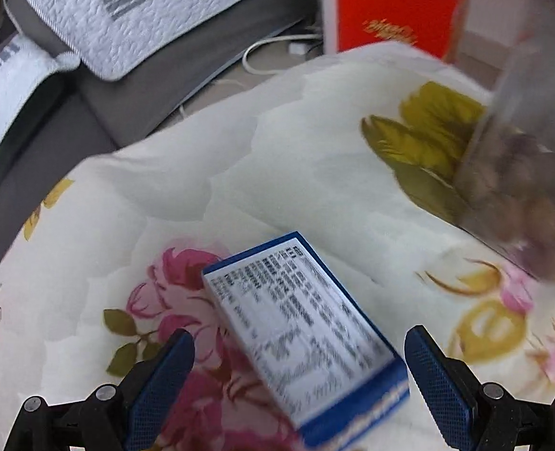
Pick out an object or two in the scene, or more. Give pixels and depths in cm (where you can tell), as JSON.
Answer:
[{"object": "red box", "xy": [395, 10], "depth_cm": 45.2}, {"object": "floral tablecloth", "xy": [257, 167], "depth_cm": 19.2}, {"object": "striped quilt", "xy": [139, 1]}]

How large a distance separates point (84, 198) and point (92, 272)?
77 mm

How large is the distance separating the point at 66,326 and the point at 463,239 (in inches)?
9.98

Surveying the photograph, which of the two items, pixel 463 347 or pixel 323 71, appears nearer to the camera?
pixel 463 347

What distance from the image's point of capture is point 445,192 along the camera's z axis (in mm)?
151

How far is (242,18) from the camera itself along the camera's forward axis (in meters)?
0.597

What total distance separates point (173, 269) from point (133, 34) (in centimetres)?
49.5

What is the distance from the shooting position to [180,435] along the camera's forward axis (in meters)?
0.113

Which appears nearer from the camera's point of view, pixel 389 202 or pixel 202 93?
pixel 389 202

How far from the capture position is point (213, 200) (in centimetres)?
18.7

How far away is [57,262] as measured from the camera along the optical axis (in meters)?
0.179

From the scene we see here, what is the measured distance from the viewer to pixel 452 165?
159 millimetres

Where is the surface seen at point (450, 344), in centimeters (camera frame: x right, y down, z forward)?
(8.3, 5.6, 11.5)

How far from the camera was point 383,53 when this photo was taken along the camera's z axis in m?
0.244

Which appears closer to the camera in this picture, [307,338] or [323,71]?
[307,338]

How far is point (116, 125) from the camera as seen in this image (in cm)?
49.3

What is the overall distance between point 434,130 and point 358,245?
104 mm

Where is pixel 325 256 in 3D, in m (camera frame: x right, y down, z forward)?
(0.025, 0.016, 0.151)
